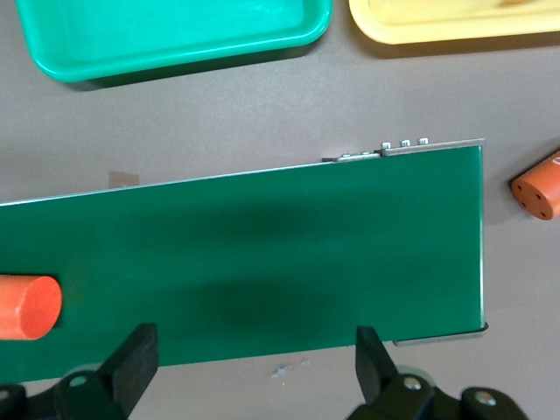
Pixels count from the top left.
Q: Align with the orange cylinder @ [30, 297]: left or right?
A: Left.
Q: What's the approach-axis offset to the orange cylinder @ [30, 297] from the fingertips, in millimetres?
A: 78 millimetres.
